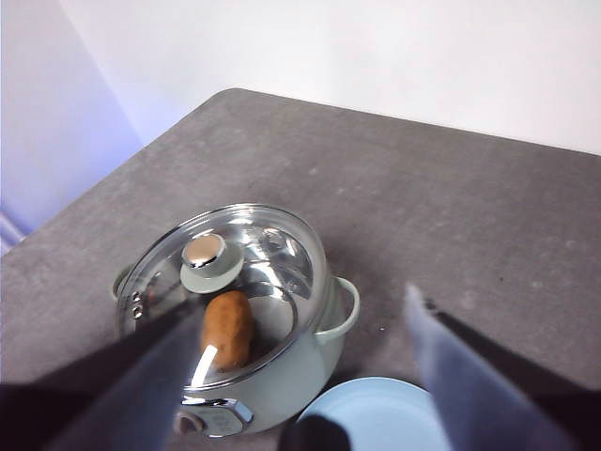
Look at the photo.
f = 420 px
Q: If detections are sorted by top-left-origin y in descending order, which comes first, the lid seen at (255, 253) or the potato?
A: The potato
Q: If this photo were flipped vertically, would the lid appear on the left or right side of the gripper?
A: Left
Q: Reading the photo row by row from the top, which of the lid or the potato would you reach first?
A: The lid
